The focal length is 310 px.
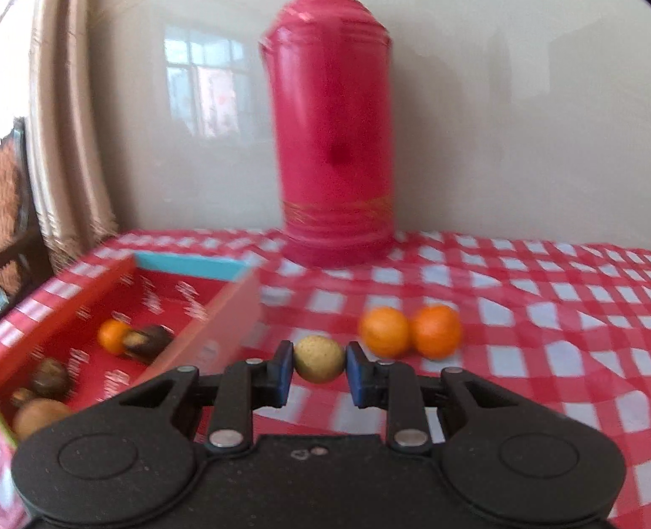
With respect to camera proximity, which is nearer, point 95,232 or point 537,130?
point 537,130

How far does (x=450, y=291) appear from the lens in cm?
28.1

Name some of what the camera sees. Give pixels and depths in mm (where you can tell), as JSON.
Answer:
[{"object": "brown fruit", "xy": [39, 414]}, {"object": "tall pink thermos", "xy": [332, 136], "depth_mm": 266}, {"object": "red box", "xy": [239, 309], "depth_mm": 224}, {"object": "small yellow-green round fruit", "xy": [319, 358], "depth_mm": 117}]

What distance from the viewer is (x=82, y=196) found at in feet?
1.616

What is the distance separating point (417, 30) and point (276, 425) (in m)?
0.458

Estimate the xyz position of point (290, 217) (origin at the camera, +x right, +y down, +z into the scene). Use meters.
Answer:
(-0.039, -0.052, 0.347)

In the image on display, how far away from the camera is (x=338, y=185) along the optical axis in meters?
0.301

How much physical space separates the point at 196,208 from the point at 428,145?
1.299 ft

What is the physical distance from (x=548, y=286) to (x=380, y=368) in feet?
0.917

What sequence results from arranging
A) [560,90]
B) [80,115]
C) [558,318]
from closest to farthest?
[558,318] < [560,90] < [80,115]

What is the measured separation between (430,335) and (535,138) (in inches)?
13.38

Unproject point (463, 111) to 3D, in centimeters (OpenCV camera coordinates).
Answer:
(18.3, -20.3, 35.1)

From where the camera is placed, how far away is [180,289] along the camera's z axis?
28.6 centimetres

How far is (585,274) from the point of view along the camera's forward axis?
280 millimetres

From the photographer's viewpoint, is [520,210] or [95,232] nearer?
[520,210]

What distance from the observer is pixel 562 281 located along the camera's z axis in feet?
0.904

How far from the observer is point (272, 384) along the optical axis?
0.091m

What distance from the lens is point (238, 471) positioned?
0.151 feet
